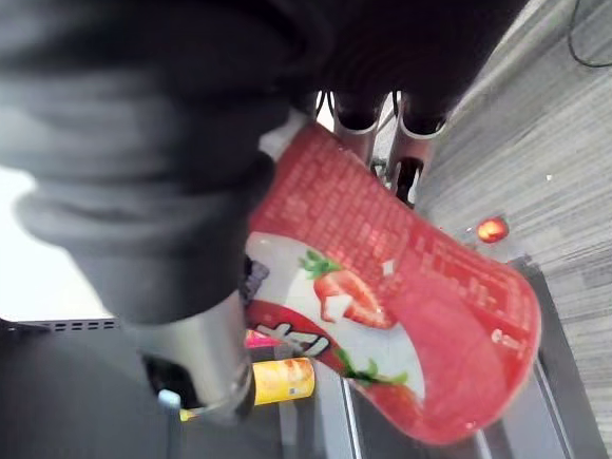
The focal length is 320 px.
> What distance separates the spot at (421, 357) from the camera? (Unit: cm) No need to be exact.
Around 9 centimetres.
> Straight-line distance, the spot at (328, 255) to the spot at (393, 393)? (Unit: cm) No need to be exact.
Around 5 centimetres.
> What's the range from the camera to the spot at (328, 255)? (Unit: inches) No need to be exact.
Around 3 inches.
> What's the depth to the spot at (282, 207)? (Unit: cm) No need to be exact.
Around 8 centimetres.
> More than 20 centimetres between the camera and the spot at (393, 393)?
No.
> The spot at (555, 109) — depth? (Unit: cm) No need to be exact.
Around 67 centimetres.
